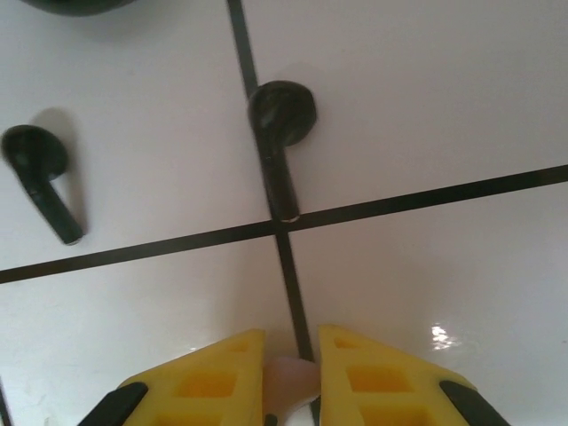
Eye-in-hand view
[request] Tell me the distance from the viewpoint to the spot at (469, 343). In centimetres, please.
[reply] roughly 9.0 cm
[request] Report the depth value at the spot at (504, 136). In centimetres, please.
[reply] roughly 8.3 cm
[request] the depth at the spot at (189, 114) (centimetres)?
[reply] roughly 9.2 cm
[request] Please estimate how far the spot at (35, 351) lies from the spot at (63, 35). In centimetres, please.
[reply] roughly 9.3 cm
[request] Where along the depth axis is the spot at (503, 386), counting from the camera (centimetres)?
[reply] roughly 9.0 cm
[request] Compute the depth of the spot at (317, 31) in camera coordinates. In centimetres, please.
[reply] roughly 8.6 cm
